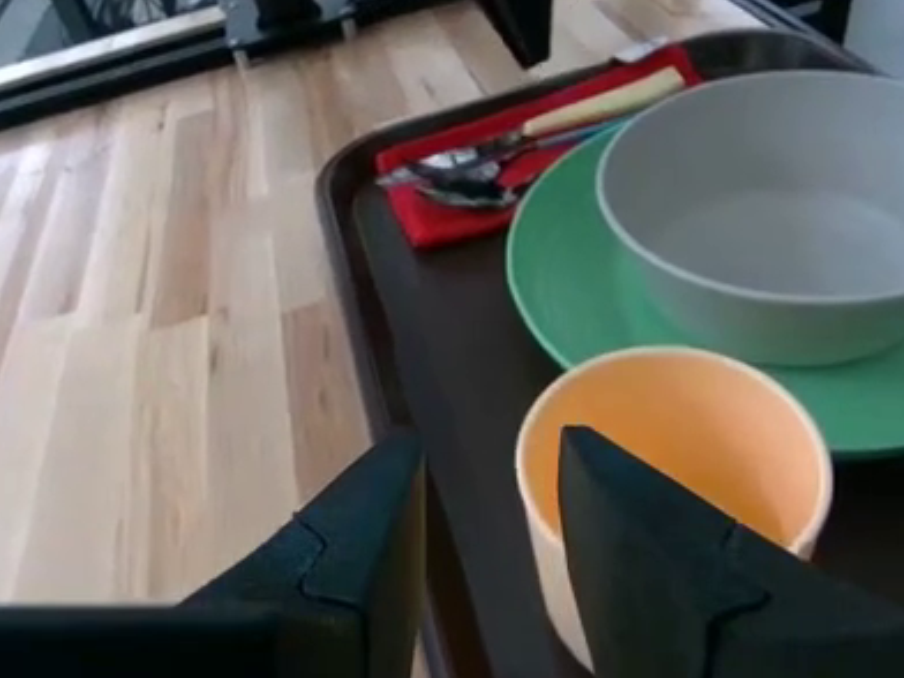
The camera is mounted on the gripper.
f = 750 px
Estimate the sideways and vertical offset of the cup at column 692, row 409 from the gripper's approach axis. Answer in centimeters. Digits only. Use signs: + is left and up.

-7.6, -5.3

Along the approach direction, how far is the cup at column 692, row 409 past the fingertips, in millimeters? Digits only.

130

